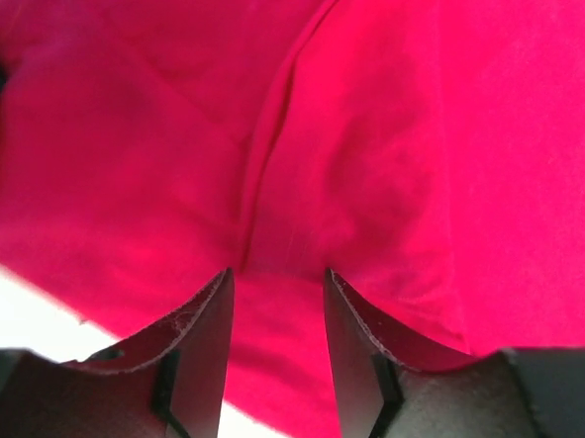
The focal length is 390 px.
1. Tell me the distance from the camera to the point at (230, 131).
(A) 26.2 cm
(B) 13.8 cm
B
2. Tell me the distance from the camera to the point at (411, 173).
(A) 14.6 cm
(B) 8.9 cm
A
3. Tell me the distance from the camera to the point at (66, 228).
(A) 24.5 cm
(B) 46.0 cm
(C) 13.1 cm
C
4. Tell me the distance from the camera to the point at (462, 31).
(A) 24.1 cm
(B) 15.2 cm
(C) 9.6 cm
B
5. Tell me the distance from the camera to the point at (574, 146).
(A) 17.7 cm
(B) 9.0 cm
A
6. Tell me the distance from the camera to the point at (3, 108).
(A) 24.1 cm
(B) 12.0 cm
B
7. If I'm looking through this camera, how far away is the point at (123, 77)?
(A) 19.7 cm
(B) 12.6 cm
(C) 30.9 cm
B
8. How much is the distance from the point at (66, 228) to the point at (411, 173)?
(A) 12.5 cm
(B) 5.9 cm
A
